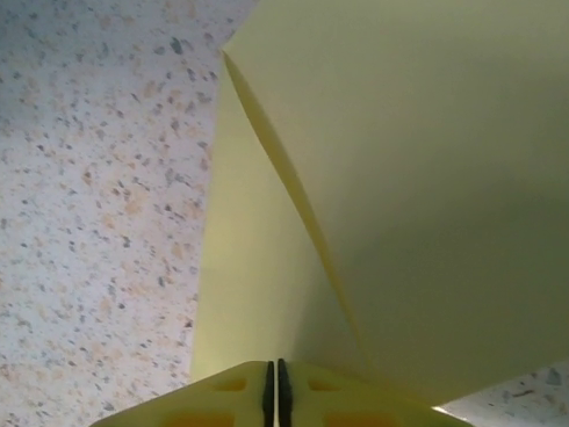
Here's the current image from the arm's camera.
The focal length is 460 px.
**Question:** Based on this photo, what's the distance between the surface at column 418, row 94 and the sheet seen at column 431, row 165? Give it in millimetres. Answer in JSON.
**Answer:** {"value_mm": 16}

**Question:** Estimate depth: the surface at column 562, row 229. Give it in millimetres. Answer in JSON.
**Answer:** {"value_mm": 90}

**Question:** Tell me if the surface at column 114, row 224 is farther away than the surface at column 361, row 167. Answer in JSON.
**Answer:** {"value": true}

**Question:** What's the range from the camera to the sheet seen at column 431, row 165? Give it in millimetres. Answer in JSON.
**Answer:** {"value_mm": 98}

